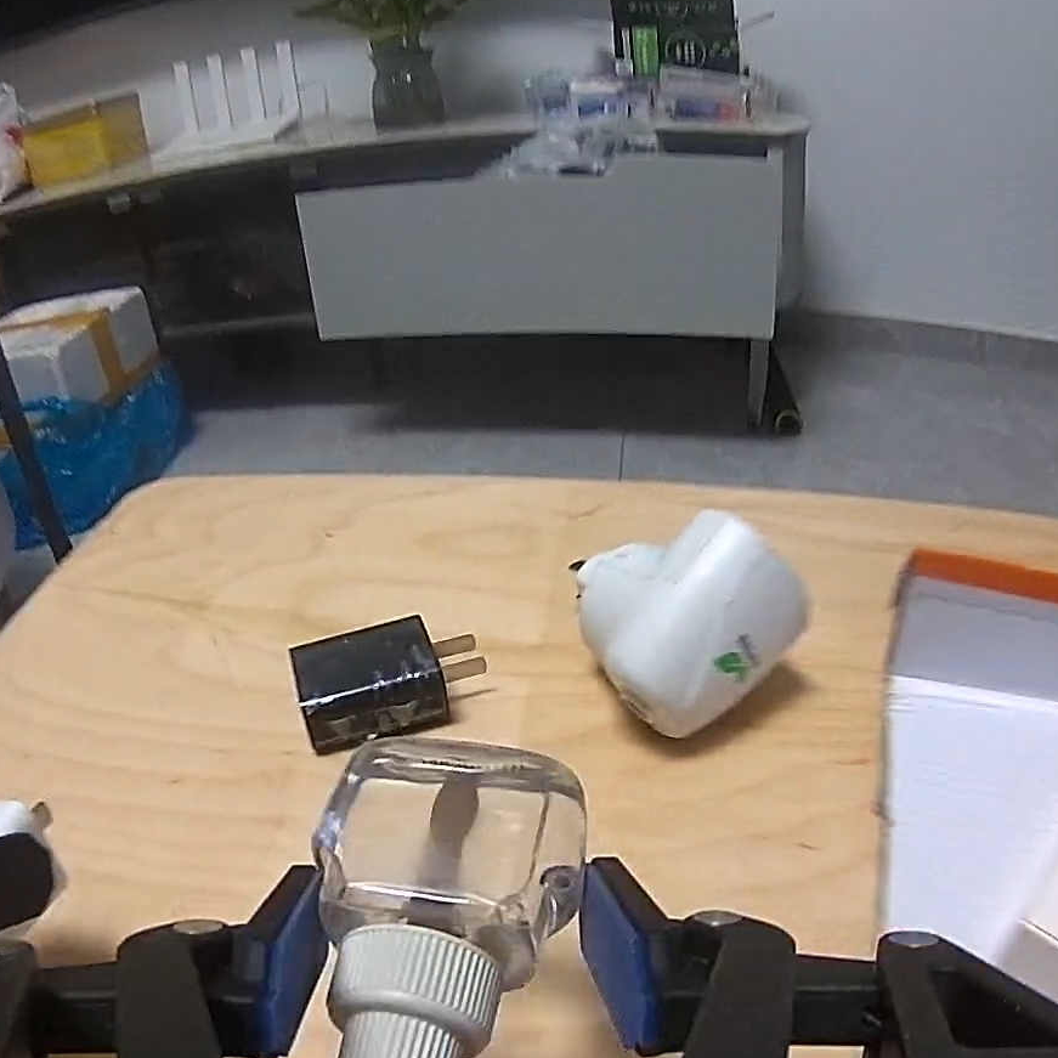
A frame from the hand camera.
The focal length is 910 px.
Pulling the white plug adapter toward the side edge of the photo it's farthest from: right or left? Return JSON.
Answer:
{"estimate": "left"}
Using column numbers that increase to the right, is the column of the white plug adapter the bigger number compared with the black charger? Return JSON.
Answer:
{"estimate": "yes"}
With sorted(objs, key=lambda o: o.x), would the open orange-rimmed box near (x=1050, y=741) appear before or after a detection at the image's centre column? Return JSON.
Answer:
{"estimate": "after"}
